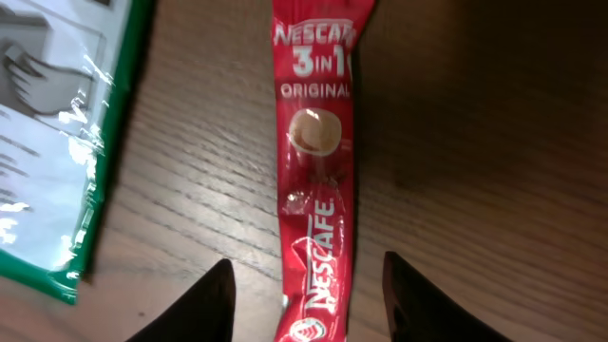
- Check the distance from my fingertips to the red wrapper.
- 8 cm
